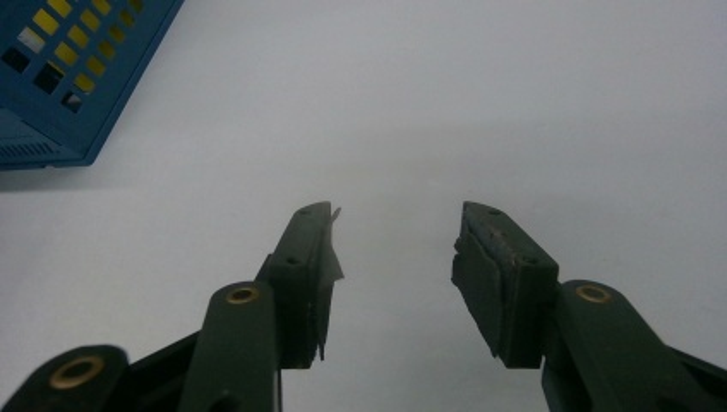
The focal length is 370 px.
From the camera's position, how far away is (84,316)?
199mm

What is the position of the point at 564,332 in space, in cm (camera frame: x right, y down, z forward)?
(3.4, 2.1, 6.3)

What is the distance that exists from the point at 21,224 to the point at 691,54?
40.6 cm

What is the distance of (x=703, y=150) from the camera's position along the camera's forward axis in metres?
0.152

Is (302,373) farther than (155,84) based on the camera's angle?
No

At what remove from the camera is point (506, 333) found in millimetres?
74

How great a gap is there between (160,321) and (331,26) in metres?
0.214

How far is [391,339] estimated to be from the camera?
15.0 centimetres

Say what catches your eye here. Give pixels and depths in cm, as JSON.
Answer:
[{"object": "rack", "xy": [78, 78], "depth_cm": 26.2}]

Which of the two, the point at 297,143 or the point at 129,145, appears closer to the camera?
the point at 297,143

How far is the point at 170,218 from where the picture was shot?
216mm

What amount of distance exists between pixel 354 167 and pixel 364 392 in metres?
0.106

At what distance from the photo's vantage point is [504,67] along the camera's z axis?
20.1cm

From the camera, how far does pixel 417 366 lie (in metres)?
0.143

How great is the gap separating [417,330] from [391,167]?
8.1cm

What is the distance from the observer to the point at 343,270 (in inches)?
6.72

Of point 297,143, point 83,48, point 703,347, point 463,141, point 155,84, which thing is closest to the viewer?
point 703,347

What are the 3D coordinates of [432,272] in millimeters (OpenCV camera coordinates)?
(30, 28, 159)
